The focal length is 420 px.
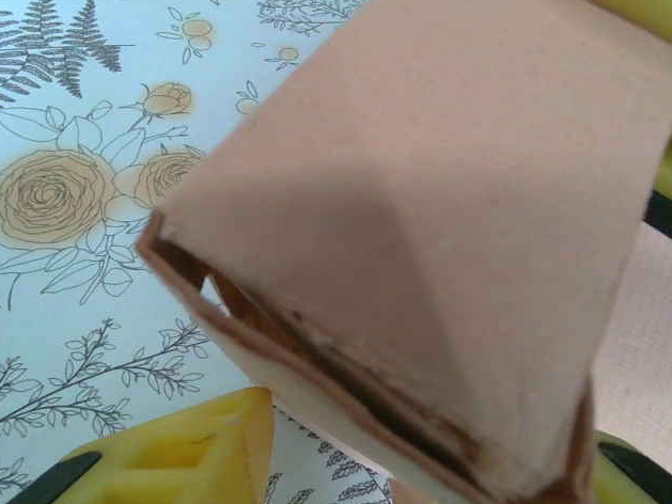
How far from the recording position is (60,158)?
5.92 inches

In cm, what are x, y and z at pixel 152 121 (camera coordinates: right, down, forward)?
(-7.2, -5.1, 16.3)

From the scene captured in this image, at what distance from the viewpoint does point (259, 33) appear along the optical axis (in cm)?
19.2

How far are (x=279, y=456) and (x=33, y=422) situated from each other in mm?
68

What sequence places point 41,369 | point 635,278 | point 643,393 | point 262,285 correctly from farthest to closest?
point 635,278, point 643,393, point 41,369, point 262,285

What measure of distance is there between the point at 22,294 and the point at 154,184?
2.12 inches

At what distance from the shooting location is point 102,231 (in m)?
0.141

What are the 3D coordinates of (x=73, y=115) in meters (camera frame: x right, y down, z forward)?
(-0.101, -0.052, 0.159)

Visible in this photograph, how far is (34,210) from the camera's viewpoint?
0.141m

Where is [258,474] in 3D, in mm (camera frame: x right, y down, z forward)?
(-15, 43, 81)

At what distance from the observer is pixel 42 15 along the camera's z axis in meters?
0.179

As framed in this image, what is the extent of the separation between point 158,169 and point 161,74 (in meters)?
0.049

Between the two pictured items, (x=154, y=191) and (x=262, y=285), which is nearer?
(x=262, y=285)

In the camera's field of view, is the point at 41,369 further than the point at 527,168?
Yes

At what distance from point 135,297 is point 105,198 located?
40mm

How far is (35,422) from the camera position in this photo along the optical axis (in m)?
0.115

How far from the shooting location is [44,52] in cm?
17.0

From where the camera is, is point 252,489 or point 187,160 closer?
point 252,489

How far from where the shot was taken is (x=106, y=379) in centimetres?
12.2

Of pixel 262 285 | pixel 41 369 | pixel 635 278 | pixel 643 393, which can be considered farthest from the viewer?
pixel 635 278

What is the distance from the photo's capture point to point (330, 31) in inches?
7.85

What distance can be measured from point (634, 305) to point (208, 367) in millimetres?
157
